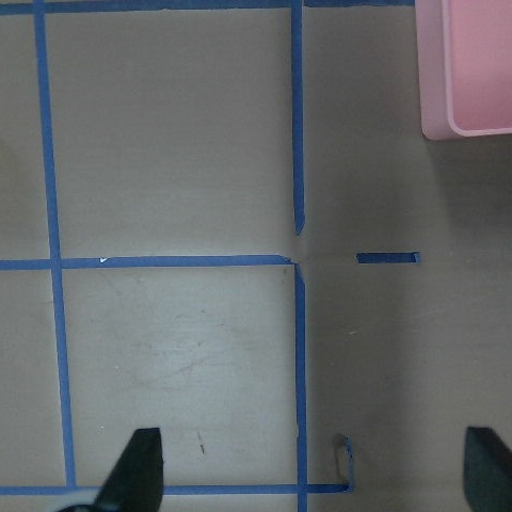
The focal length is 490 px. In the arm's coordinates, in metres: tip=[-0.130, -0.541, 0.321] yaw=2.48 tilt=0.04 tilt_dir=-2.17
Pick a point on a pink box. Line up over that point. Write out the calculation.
Pink box: pixel (511, 66)
Spot straight below the gripper: (294, 293)
Offset right in the image: about 0.206 m
Offset up in the image: about 0.209 m
Image right, in the arm's axes = (cos(yaw), sin(yaw)) = (cos(2.48), sin(2.48)) = (-0.789, 0.614)
Image up, in the arm's axes = (-sin(yaw), cos(yaw)) = (-0.614, -0.789)
Move = offset right * image right + offset up * image up = 0.206 * (-0.789, 0.614) + 0.209 * (-0.614, -0.789) = (-0.291, -0.038) m
Goal = tip + move = (-0.130, -0.541) + (-0.291, -0.038) = (-0.421, -0.579) m
Length of the move = sqrt((-0.291)^2 + (-0.038)^2) = 0.293 m
Lined up to begin with (within 0.02 m)? 0.293 >= 0.02, so no
